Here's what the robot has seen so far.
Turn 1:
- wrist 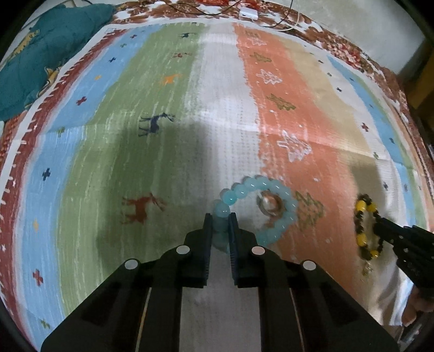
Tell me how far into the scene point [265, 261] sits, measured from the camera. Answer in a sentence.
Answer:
It's about 2.5 inches away.
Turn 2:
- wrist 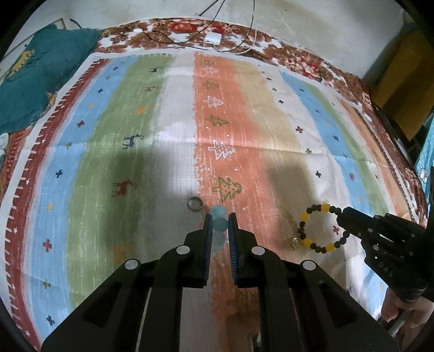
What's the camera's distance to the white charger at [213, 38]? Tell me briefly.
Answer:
Depth: 20.9 inches.
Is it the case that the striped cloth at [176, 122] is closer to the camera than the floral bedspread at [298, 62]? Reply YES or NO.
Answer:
YES.
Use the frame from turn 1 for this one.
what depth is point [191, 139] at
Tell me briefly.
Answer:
Somewhere near 5.7 inches.
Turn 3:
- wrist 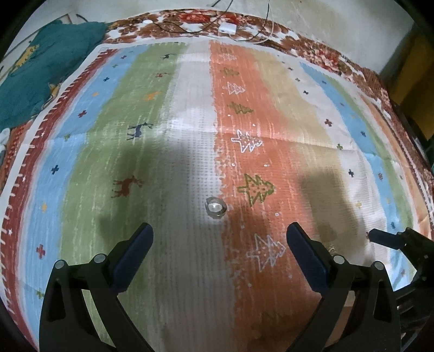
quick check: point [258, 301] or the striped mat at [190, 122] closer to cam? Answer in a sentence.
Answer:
Point [258, 301] sits closer.
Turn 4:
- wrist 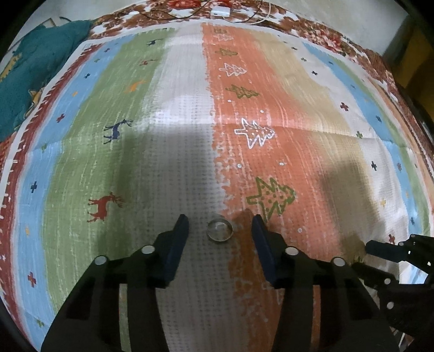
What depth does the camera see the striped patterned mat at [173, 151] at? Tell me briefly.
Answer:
Estimated at 5.6 inches.
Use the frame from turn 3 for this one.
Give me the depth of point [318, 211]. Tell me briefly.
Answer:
7.2 inches from the camera.
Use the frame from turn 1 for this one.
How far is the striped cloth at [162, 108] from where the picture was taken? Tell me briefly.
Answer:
About 6.1 inches from the camera.
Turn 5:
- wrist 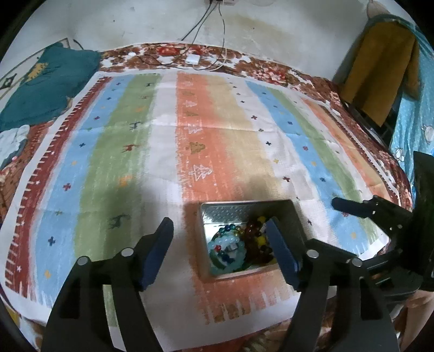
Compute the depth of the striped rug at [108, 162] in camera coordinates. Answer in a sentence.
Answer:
The camera is 10.9 inches from the striped rug at [108, 162].
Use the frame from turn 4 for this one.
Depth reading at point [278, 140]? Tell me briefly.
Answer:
Roughly 6.4 inches from the viewpoint.
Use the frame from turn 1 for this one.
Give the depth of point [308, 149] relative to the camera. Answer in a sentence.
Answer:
Point [308, 149] sits about 6.5 inches away.
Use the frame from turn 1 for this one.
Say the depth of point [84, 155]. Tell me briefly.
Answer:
About 4.8 inches from the camera.
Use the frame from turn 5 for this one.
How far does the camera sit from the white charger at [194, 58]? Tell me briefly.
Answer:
Maybe 28.7 inches.
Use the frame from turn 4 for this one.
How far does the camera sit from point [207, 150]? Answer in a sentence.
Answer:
Point [207, 150] sits about 5.8 inches away.
